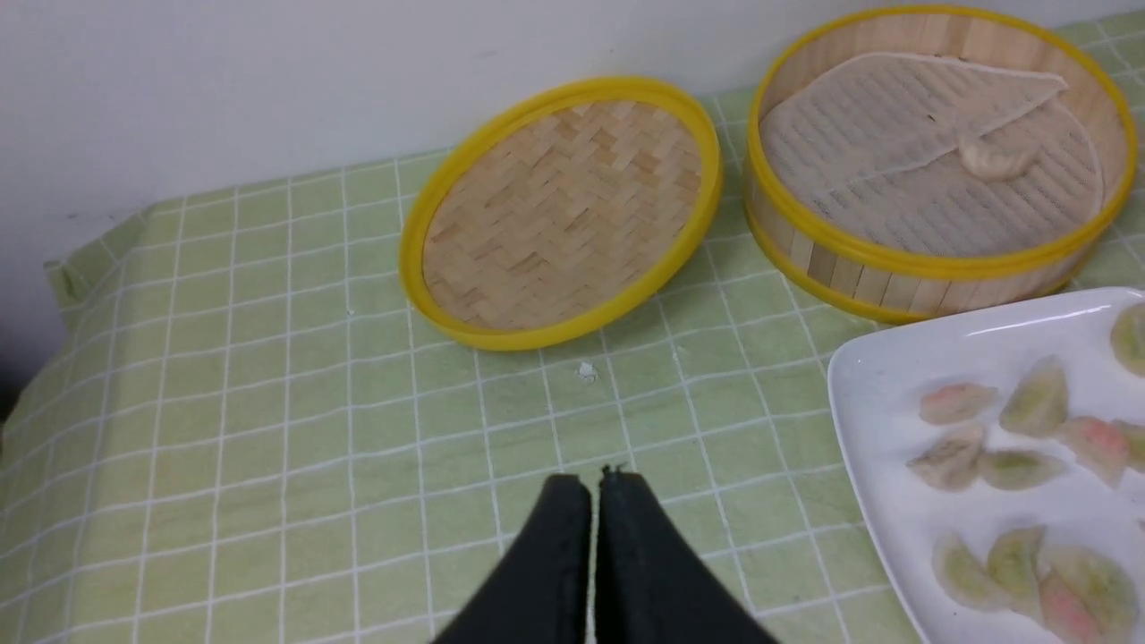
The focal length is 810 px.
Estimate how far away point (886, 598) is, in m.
0.474
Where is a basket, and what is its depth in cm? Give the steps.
Position in the image: (558, 222)
Endpoints: (411, 300), (714, 129)
Apparent size = √((714 - 411)² + (300 - 129)²) = 348 px
Real size ≈ 25.7 cm
Depth = focal length × real size / apparent size = 810 × 25.7 / 348 = 59.8 cm
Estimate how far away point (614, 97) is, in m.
0.667
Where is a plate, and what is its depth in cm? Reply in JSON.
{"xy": [979, 345], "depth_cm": 54.4}
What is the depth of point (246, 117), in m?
0.671
